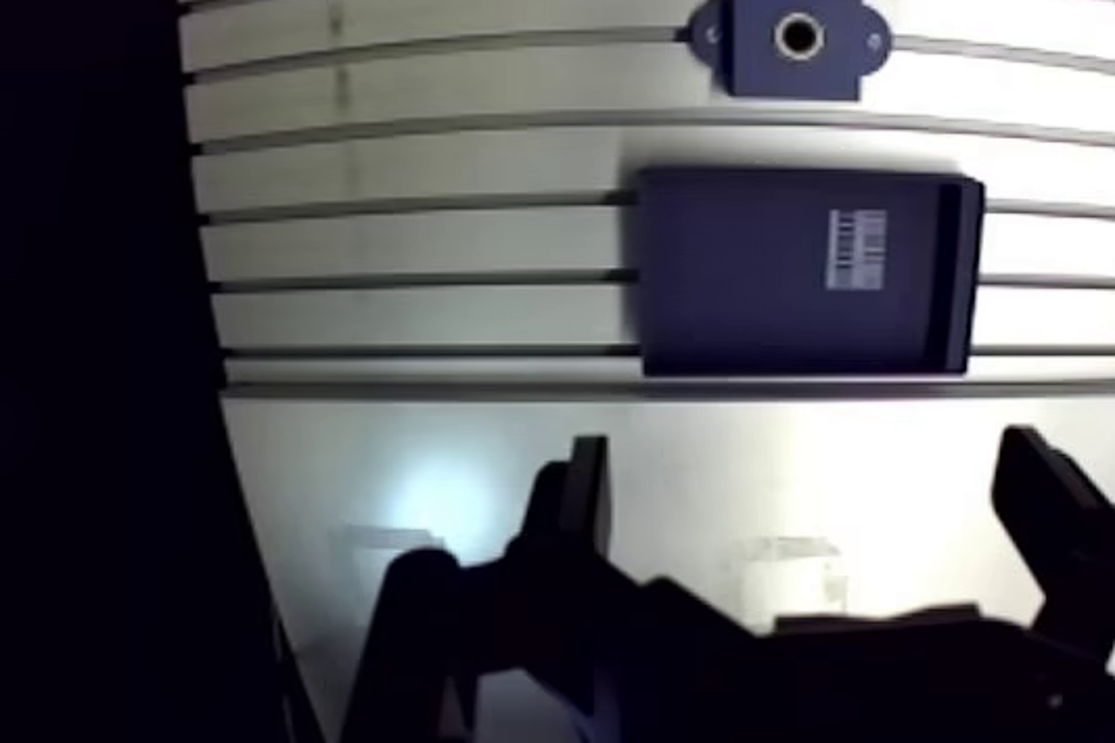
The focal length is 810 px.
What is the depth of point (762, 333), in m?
0.510
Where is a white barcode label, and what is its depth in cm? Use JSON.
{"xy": [858, 250], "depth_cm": 48.9}
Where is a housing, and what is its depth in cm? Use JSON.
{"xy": [793, 34], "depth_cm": 43.2}
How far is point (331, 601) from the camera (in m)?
0.588
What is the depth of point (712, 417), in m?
0.528
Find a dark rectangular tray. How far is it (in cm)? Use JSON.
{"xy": [745, 271], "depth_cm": 49.7}
